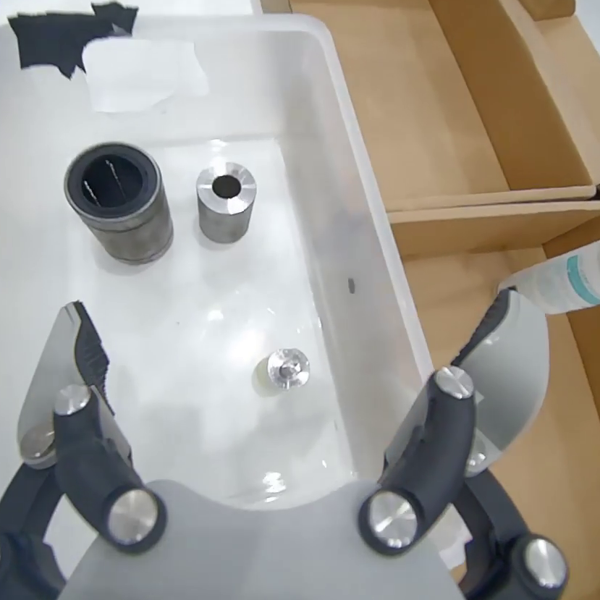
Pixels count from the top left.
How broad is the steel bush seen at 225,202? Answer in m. 0.036 m
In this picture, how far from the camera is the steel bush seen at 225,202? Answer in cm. 21.9 cm
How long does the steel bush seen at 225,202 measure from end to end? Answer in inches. 2.3 in
